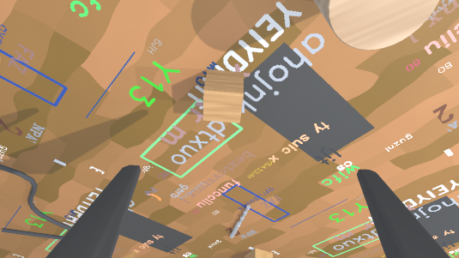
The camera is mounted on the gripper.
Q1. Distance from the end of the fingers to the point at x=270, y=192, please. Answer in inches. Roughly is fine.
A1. Around 8 in, I'd say.

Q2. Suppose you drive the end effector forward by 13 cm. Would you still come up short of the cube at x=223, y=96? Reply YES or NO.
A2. NO

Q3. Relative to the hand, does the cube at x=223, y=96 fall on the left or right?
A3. For the cube at x=223, y=96, it's left.

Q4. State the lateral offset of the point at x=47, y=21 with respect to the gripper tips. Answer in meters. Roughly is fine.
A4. About 0.13 m to the left, I think.

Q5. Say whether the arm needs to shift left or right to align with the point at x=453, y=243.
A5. I'd say right.

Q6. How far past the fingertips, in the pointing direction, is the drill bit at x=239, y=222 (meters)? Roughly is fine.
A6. The drill bit at x=239, y=222: 0.12 m.

